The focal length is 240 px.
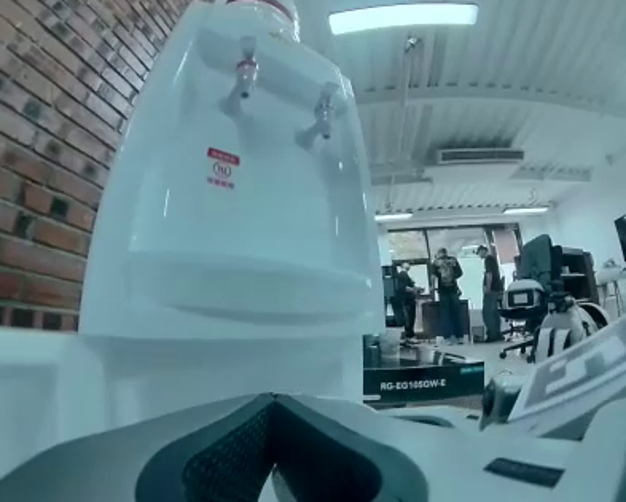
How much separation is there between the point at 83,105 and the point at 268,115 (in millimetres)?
525

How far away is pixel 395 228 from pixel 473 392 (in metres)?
4.946

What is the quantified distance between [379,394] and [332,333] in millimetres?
369

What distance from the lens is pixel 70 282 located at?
34.8 centimetres

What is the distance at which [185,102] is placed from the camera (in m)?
0.199

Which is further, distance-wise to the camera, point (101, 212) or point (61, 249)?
point (61, 249)

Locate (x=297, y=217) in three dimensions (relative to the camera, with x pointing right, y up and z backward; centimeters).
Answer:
(-1.7, 3.7, -26.0)

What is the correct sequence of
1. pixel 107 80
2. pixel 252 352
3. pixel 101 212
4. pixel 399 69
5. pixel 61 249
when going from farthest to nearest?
pixel 399 69 → pixel 107 80 → pixel 61 249 → pixel 252 352 → pixel 101 212

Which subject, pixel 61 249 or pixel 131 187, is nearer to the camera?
pixel 131 187

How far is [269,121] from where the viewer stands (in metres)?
0.272

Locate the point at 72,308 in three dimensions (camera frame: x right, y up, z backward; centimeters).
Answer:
(-49.1, -11.3, -34.4)

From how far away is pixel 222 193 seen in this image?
20.7 centimetres

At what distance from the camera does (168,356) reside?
0.481ft

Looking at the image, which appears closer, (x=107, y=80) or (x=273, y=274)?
(x=273, y=274)

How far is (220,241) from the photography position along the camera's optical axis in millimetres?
196

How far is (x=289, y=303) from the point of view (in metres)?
0.174

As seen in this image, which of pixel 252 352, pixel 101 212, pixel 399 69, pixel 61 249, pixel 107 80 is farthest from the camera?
pixel 399 69

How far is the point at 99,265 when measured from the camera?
0.109 m

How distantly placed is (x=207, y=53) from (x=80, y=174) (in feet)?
1.398

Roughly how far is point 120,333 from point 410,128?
363.8cm

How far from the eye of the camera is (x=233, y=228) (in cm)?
20.7

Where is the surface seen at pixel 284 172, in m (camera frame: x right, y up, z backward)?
(-0.031, 0.088, -0.265)

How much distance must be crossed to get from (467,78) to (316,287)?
10.895ft
